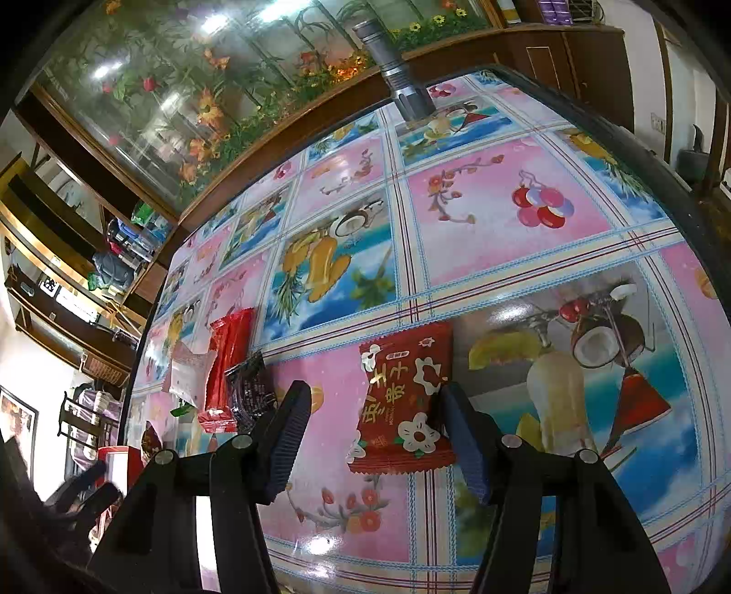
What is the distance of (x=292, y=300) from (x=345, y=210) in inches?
3.95

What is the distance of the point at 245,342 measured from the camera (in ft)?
0.73

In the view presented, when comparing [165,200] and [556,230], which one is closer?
[556,230]

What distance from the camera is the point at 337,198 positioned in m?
0.27

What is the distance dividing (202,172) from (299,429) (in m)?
1.43

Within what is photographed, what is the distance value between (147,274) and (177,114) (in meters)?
0.91

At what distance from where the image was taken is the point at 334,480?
134mm

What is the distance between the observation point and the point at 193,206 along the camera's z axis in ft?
3.70

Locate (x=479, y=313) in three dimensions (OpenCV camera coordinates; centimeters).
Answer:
(5.5, -0.1, 14.0)

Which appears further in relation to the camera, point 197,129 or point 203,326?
point 197,129

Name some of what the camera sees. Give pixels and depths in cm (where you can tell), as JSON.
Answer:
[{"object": "red box", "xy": [119, 462]}, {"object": "dark packet", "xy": [249, 389], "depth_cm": 17.6}, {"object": "metal flashlight", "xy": [393, 69]}, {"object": "clear white packet", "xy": [188, 375]}, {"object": "long red packet", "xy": [226, 370], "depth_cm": 20.1}]

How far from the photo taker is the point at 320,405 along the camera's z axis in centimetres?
16.2

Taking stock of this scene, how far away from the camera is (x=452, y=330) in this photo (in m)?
0.14

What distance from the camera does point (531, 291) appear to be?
0.13 m

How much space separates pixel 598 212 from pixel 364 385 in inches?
7.06

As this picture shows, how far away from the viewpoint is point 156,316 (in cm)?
47.0

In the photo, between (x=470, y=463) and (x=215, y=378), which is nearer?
(x=470, y=463)

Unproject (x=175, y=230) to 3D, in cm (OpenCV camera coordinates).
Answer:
(-105.9, -44.9, 118.1)
